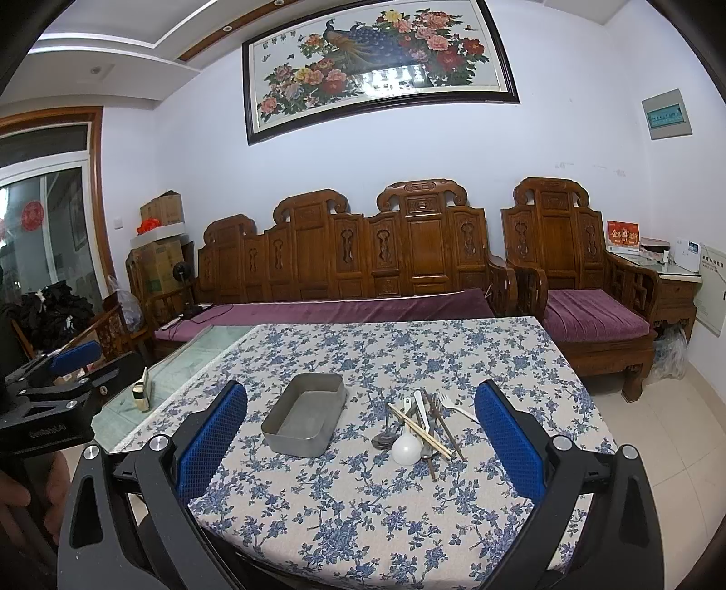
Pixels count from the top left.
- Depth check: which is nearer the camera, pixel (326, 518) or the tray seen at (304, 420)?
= pixel (326, 518)
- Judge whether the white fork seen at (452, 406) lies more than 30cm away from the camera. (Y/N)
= Y.
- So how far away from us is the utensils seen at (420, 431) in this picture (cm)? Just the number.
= 46.4
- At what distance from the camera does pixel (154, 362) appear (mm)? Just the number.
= 1645
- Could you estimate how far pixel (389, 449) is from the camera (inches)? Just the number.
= 17.9
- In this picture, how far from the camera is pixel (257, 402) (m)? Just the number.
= 0.625
